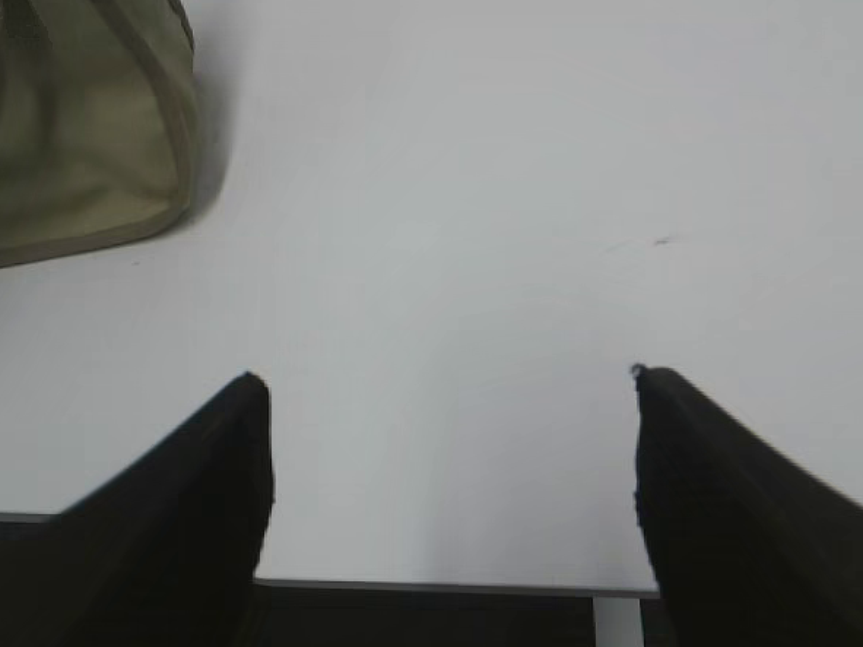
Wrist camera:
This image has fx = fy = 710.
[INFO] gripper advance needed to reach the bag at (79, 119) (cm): 27.9
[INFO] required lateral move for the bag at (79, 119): left
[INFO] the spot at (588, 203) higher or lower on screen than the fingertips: higher
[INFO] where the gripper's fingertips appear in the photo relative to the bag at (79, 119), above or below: below
